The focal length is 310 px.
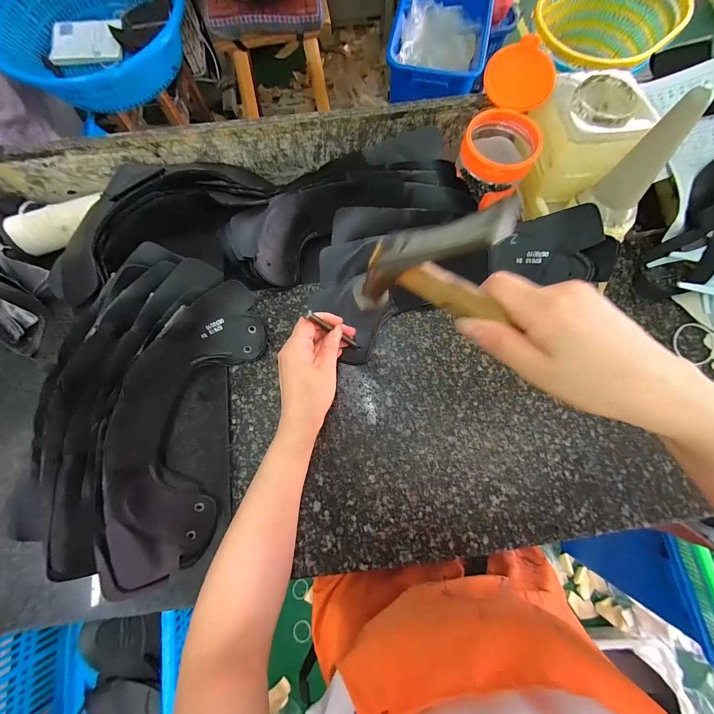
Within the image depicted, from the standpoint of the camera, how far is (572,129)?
1.110 ft

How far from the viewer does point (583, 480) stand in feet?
1.13

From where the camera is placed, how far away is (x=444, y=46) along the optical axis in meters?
1.18

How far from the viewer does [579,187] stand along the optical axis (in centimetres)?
36.4

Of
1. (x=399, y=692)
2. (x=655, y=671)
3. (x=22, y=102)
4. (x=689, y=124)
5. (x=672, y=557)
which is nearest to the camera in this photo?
(x=399, y=692)

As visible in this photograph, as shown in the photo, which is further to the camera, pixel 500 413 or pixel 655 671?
pixel 655 671

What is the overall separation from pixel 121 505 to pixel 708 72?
2.633 ft

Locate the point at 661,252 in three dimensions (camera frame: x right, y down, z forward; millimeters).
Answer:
(397, -136, 398)

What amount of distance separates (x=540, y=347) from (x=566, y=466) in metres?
0.25

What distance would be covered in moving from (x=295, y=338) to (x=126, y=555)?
239mm

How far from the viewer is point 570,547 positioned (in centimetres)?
96.3

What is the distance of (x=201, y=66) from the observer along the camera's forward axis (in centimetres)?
131.0

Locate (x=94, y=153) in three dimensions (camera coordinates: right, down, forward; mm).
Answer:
(-333, -259, 388)

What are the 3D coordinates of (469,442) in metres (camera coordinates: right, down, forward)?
(0.132, 0.100, 0.358)

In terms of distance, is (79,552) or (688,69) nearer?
(79,552)

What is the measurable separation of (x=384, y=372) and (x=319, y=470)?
13.8 centimetres

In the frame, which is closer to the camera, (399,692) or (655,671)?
(399,692)

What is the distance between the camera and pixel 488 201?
373mm

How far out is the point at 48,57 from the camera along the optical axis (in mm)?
961

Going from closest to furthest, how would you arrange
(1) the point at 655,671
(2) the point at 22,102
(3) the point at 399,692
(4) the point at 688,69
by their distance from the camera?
(3) the point at 399,692 < (4) the point at 688,69 < (1) the point at 655,671 < (2) the point at 22,102

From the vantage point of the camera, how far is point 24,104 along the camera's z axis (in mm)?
1151

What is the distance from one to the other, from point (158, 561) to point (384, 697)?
21.6cm

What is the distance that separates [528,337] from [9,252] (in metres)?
0.60
